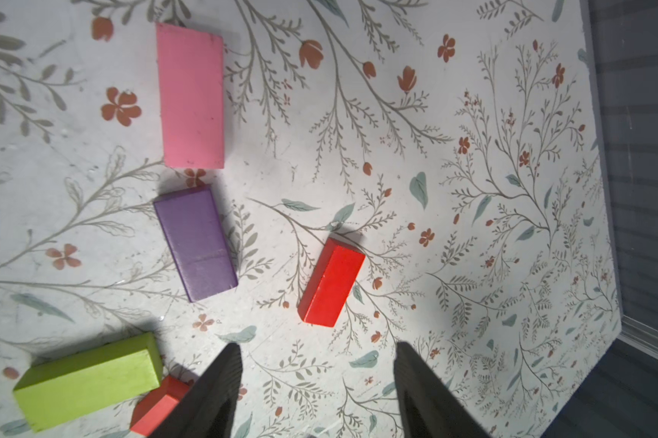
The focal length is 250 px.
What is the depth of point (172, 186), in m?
0.14
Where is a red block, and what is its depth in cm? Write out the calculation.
Position in the image: (330, 283)
Opposite edges: (312, 324), (348, 244)
Apparent size = sqrt((348 - 312)**2 + (324 - 244)**2) = 88 px
Actual size ~ 6.2 cm
Distance = focal length * actual size / apparent size = 250 * 6.2 / 88 = 17.6 cm
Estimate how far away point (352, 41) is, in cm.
15.9
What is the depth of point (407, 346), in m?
0.09
